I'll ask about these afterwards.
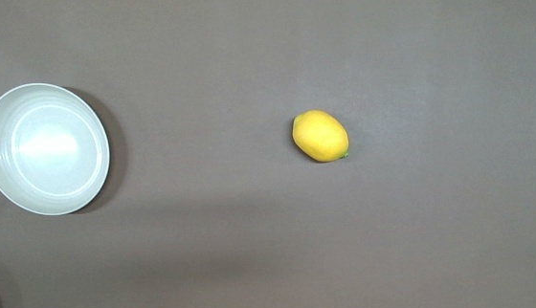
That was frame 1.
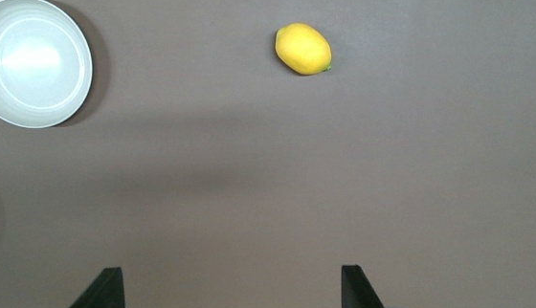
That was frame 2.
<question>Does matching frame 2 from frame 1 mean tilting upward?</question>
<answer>no</answer>
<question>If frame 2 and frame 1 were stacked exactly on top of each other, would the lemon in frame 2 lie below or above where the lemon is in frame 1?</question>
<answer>above</answer>
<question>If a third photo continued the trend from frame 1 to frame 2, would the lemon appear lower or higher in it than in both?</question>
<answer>higher</answer>
